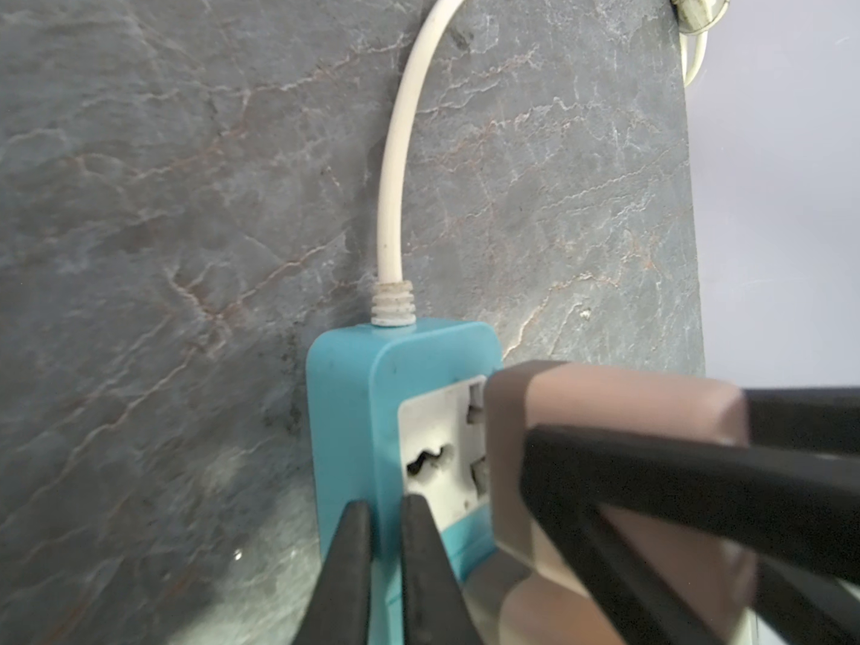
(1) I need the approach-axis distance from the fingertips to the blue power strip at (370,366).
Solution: ~0.015 m
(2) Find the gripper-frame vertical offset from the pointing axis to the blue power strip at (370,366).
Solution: up by 0.031 m
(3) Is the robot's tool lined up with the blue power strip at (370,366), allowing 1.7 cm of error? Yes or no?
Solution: no
